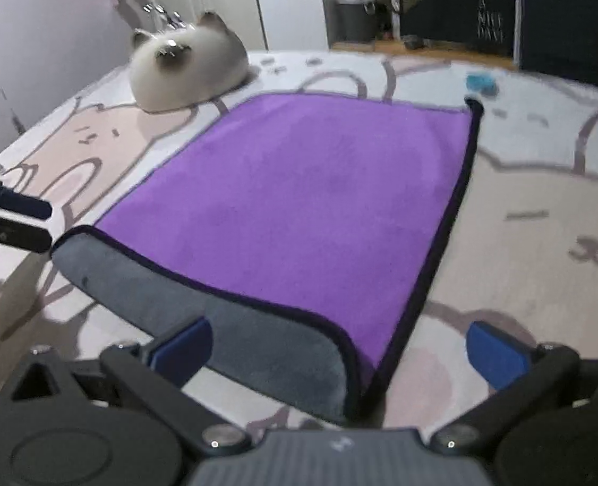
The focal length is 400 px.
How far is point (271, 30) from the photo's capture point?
216.2 centimetres

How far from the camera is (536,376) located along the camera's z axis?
0.226ft

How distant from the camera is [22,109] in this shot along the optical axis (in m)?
0.85

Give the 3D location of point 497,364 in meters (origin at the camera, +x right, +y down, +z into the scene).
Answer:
(0.059, 0.038, 0.105)

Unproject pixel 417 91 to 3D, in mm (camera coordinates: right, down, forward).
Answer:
(137, -179, 427)

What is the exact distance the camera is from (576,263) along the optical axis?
22.2 centimetres

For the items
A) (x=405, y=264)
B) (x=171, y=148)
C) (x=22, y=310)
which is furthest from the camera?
(x=171, y=148)

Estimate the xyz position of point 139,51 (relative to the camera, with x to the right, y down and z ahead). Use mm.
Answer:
(-232, -265, 478)

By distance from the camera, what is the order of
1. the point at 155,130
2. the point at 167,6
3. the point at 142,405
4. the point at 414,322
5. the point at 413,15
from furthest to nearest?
the point at 167,6
the point at 413,15
the point at 155,130
the point at 414,322
the point at 142,405

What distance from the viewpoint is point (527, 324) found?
0.664ft

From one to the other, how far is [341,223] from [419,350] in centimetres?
11.5

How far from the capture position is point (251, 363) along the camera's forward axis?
21.0cm

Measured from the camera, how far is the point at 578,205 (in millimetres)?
257

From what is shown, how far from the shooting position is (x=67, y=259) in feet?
1.00

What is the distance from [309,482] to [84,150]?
563mm

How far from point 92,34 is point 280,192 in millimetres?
1057

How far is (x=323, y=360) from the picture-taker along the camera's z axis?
19.5 centimetres

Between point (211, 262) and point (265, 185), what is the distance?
90 millimetres

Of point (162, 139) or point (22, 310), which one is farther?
point (162, 139)

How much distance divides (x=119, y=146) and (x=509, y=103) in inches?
18.95

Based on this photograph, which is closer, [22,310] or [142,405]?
[142,405]

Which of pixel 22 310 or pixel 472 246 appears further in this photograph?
pixel 22 310

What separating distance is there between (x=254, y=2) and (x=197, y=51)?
202.7 cm
